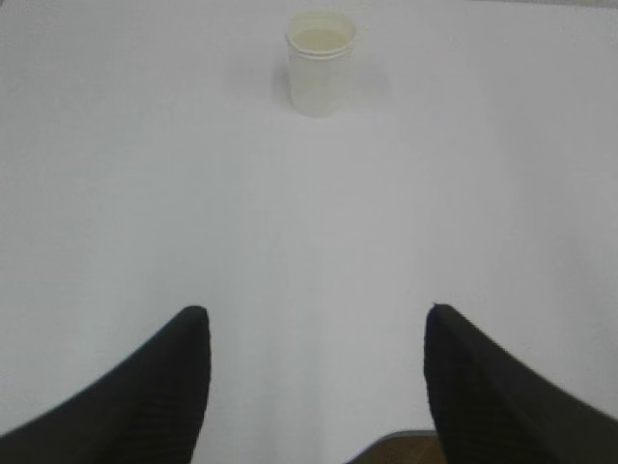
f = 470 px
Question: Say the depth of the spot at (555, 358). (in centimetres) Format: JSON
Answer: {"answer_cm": 36.5}

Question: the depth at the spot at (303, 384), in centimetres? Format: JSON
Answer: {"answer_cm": 34.3}

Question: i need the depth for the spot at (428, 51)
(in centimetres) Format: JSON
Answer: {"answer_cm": 58.4}

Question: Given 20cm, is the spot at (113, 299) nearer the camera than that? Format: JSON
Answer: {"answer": false}

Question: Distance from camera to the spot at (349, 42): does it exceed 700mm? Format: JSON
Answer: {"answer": false}

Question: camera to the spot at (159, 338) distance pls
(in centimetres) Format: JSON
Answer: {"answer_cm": 9.9}

